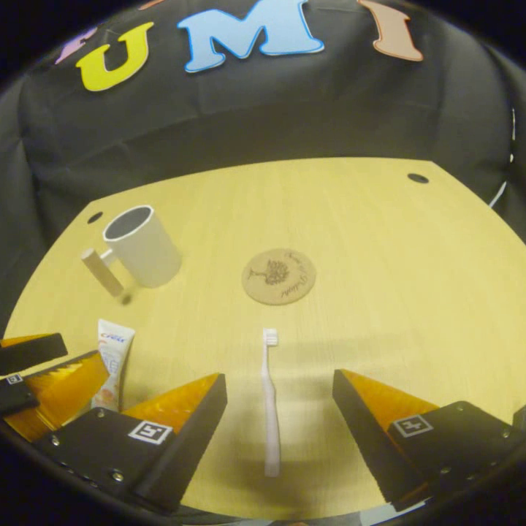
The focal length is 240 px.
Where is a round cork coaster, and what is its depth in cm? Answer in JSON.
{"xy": [280, 269], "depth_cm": 31.0}
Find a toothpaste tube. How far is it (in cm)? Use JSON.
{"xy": [115, 337], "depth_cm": 25.0}
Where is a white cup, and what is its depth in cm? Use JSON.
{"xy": [138, 239], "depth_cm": 24.2}
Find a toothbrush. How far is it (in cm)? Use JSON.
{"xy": [271, 338], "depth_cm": 24.6}
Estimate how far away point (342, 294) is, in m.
0.271
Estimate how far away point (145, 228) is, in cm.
24.2
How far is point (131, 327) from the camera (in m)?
0.276
